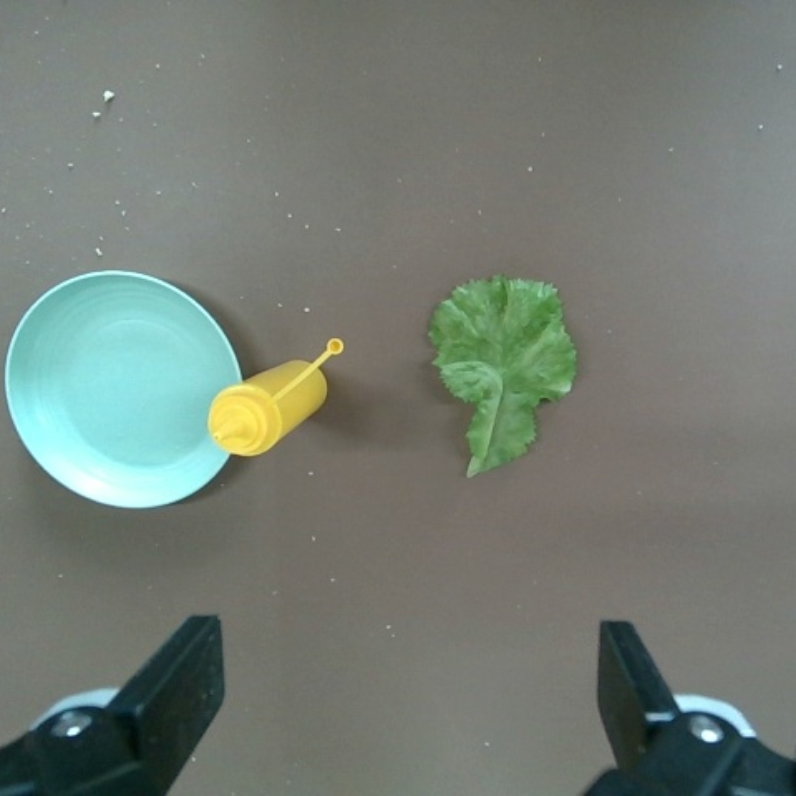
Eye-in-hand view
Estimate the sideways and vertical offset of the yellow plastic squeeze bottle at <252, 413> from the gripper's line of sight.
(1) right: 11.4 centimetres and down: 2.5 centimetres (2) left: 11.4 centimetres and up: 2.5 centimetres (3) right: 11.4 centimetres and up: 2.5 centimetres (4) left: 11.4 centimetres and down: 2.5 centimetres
2
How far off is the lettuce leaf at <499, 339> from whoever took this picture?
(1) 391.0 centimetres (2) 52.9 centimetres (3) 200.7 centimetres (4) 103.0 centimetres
2
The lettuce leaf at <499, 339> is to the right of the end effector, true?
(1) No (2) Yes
2
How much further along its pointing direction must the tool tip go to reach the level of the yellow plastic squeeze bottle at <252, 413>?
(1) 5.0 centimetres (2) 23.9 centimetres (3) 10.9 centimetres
2
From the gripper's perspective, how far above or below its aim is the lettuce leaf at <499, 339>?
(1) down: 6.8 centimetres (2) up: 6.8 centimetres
2
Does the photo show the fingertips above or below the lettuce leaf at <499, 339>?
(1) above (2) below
2
